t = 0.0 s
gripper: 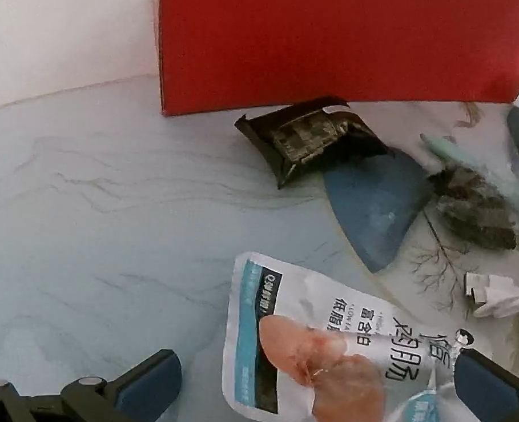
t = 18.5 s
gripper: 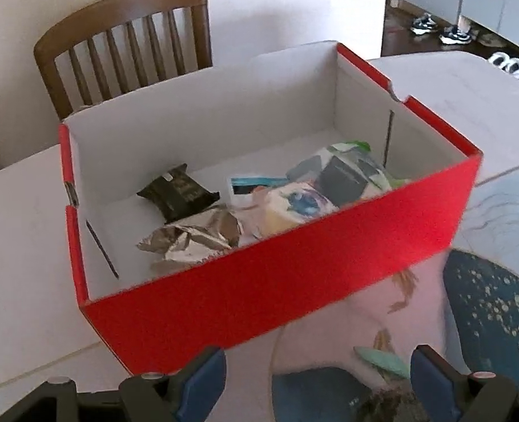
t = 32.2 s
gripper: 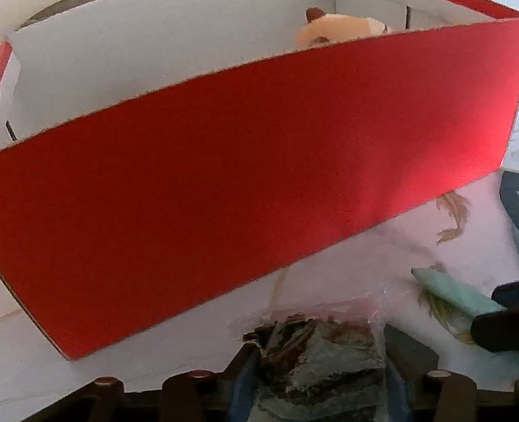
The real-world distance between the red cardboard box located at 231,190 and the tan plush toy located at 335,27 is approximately 93 mm.
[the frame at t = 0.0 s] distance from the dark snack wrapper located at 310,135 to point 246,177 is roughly 39 mm
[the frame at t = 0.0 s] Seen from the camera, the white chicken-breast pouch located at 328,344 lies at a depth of 143 mm.
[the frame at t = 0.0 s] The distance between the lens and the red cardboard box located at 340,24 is 234 mm.
